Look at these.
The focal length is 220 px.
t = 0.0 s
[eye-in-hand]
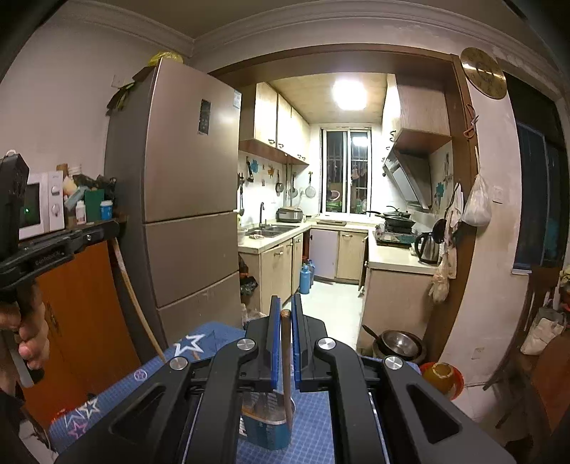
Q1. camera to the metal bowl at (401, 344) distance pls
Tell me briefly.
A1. Close to 1.22 m.

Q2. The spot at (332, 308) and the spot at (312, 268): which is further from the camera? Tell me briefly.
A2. The spot at (312, 268) is further.

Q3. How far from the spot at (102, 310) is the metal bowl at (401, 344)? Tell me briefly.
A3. Roughly 1.73 m in a straight line.

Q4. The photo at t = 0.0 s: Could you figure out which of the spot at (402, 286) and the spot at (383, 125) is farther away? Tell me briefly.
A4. The spot at (383, 125) is further away.

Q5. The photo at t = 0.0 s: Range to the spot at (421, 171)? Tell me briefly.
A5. Estimated at 1.60 m.

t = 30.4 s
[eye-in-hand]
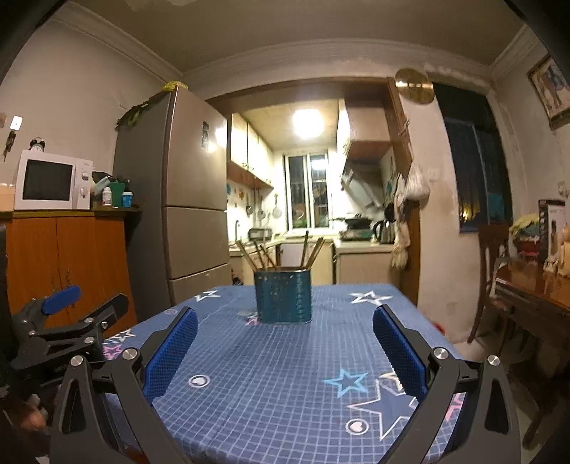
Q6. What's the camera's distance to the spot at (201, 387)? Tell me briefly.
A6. It's about 0.28 m away.

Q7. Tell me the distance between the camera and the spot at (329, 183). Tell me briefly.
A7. Depth: 3.58 m.

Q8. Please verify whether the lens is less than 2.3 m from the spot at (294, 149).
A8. No.

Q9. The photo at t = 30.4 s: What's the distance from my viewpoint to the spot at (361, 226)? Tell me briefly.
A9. Approximately 2.22 m.

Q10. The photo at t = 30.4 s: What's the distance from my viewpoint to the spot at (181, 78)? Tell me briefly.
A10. Close to 1.51 m.

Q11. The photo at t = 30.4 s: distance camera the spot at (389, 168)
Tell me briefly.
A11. The spot at (389, 168) sits about 1.81 m away.

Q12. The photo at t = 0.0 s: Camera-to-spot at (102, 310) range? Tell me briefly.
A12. Estimated at 0.69 m.

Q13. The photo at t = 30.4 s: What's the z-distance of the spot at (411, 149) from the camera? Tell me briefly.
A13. Estimated at 1.25 m.

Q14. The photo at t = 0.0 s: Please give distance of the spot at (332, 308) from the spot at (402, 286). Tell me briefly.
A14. 1.13 m

